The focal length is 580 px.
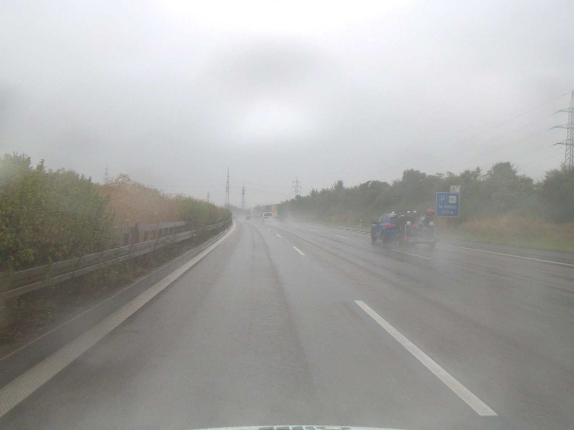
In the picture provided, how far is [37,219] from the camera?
7.37 metres

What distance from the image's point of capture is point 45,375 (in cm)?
547

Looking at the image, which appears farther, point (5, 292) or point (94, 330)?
point (94, 330)

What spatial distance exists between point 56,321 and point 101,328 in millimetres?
591

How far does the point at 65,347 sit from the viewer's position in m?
6.64

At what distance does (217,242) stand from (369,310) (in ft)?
74.3

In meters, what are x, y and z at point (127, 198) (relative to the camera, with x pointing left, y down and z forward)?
(4.39, -0.43, 15.88)

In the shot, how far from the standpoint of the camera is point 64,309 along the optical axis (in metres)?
8.18

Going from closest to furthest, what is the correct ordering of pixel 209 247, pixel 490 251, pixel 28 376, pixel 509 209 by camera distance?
pixel 28 376 < pixel 209 247 < pixel 509 209 < pixel 490 251

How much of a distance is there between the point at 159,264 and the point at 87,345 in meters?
8.97

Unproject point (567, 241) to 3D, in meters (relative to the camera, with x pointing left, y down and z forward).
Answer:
(-14.93, 1.36, 31.22)

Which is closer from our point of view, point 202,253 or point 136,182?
point 136,182

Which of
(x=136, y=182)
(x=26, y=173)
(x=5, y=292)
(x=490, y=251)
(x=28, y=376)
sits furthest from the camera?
(x=490, y=251)

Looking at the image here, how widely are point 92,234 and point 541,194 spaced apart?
3716 centimetres

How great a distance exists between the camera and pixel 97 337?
23.6 feet

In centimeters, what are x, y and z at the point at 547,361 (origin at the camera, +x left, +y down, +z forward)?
(-282, 151, 635)

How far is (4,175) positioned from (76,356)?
2261 mm

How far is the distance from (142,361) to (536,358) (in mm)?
4248

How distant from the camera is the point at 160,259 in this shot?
17.0 m

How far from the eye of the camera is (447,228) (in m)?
26.1

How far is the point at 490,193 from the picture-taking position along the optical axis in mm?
49253

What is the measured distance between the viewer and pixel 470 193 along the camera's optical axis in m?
49.7
